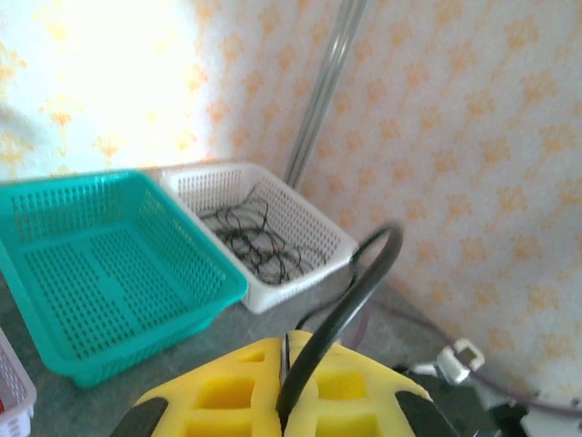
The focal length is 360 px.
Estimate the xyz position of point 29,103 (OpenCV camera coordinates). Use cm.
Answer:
(-36.6, -16.5, 50.4)

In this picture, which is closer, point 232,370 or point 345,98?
point 232,370

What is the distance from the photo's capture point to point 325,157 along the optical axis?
0.934 m

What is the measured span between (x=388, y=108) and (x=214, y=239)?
0.484 metres

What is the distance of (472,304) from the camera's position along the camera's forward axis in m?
0.739

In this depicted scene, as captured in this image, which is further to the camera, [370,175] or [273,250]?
[370,175]

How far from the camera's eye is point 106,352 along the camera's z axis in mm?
380

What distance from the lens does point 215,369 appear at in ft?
0.237

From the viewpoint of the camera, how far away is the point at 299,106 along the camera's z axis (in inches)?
34.77

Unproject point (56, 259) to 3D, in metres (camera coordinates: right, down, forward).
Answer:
(-0.376, 0.066, 0.580)

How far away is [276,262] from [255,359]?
65.9 centimetres

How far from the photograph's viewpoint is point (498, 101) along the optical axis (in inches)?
25.06

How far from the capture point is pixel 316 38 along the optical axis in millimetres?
784

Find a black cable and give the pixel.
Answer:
(338, 314)

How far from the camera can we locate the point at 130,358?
1.461 ft

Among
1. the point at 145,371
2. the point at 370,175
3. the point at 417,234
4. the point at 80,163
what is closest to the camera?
the point at 145,371

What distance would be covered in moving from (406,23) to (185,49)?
1.459 ft
